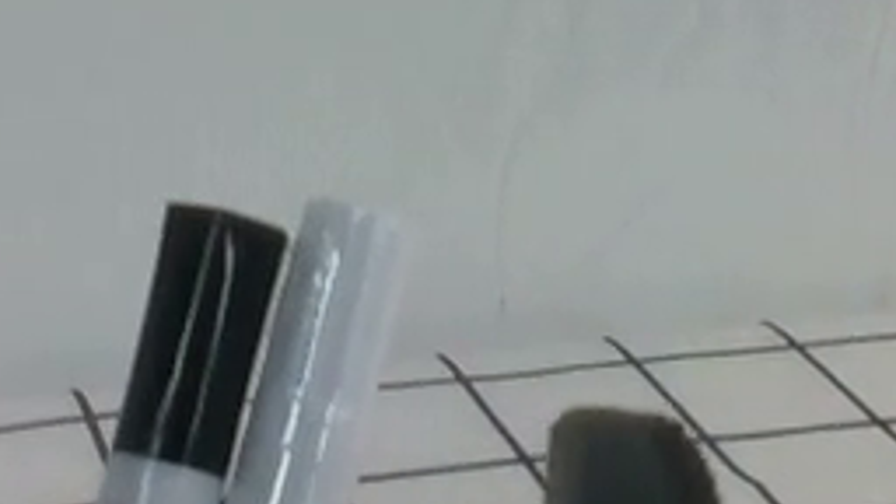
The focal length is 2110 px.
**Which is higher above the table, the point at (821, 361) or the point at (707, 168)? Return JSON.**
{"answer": "point at (707, 168)"}

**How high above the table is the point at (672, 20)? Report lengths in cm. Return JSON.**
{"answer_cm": 8.6}

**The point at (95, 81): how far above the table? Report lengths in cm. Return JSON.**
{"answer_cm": 7.9}

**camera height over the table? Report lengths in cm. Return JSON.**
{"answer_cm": 24.2}

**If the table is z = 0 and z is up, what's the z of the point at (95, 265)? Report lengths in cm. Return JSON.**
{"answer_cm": 3.2}

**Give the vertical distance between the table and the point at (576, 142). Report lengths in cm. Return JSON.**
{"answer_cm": 5.4}

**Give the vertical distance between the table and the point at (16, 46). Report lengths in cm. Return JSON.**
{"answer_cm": 8.9}

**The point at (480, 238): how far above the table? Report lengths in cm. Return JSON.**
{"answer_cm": 2.9}

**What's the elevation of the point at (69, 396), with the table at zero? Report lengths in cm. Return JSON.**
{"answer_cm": 0.0}

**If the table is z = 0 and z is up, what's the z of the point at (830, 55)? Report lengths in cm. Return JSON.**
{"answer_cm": 7.4}

